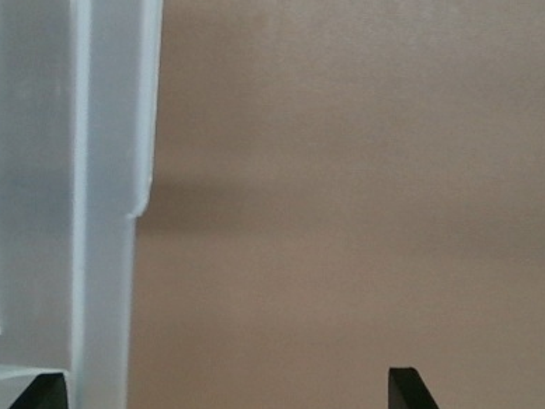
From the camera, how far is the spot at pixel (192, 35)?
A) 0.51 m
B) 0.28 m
B)
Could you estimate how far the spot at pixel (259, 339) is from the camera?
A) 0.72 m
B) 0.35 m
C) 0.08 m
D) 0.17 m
B)
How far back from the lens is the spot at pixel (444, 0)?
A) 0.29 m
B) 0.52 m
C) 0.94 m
A)
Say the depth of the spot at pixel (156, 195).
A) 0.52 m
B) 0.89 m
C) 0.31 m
C)
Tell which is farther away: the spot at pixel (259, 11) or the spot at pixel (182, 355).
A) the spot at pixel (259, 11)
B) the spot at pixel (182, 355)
B)
